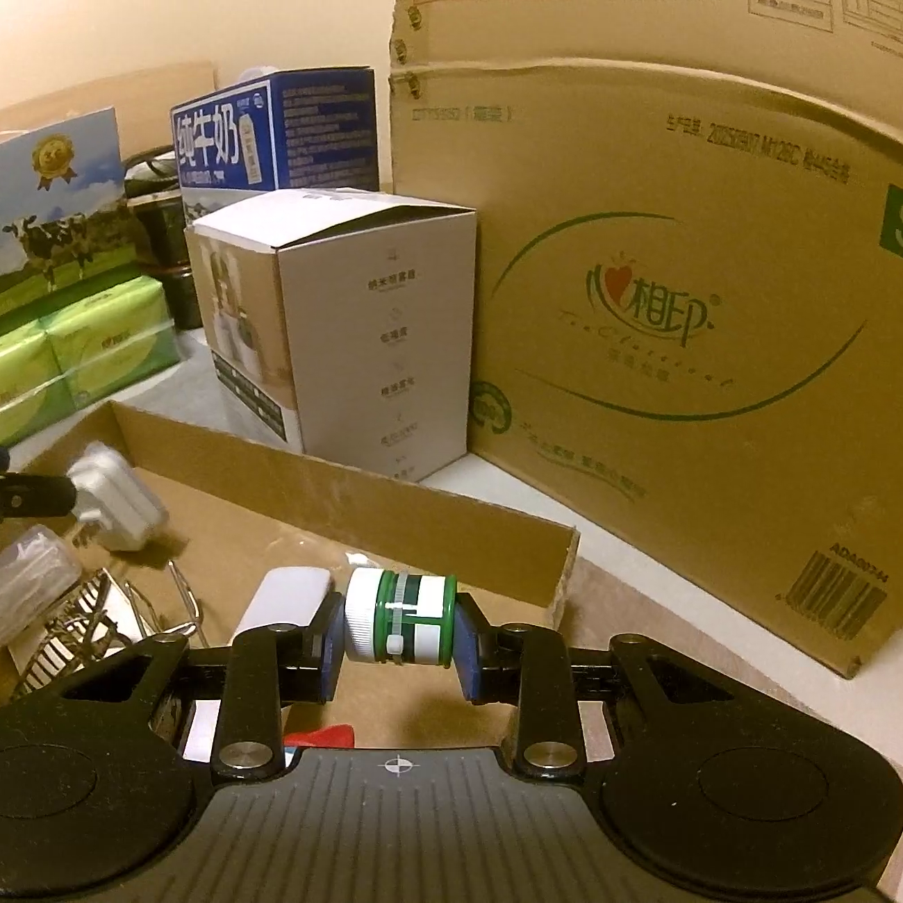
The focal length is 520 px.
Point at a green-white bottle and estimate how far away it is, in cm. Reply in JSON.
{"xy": [401, 615], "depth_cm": 12.6}
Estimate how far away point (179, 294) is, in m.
0.546
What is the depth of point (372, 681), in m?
0.250
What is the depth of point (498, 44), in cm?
20.6
